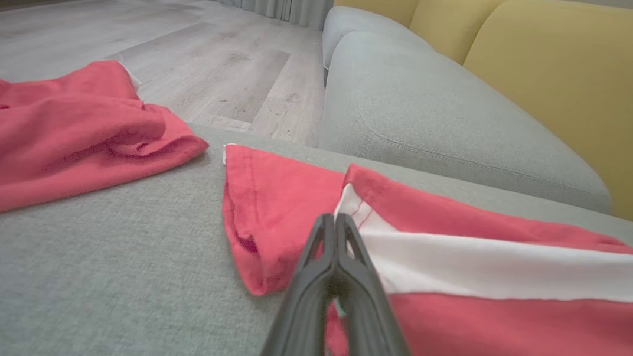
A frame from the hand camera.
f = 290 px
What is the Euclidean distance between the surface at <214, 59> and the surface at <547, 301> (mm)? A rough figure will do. 1795
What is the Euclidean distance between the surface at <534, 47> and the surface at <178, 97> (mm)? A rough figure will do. 1281
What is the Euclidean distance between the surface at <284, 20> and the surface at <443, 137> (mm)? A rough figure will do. 3242
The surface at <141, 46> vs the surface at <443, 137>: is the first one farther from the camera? yep
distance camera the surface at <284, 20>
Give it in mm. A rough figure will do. 3234
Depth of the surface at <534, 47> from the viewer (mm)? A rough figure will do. 927
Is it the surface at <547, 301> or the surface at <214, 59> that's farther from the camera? surface at <214, 59>
